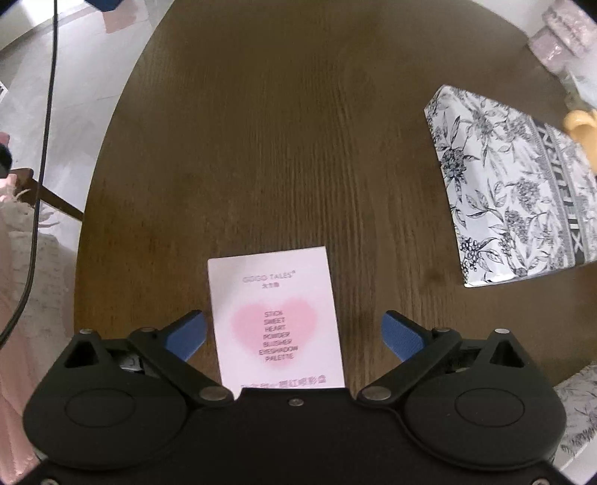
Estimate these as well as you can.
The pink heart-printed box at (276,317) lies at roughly 0.158 metres from the camera.
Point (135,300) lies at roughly 0.155 metres from the camera.
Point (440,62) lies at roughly 0.237 metres from the camera.
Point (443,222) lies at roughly 0.187 metres from the camera.
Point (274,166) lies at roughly 0.184 metres from the camera.
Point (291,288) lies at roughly 0.164 metres from the camera.
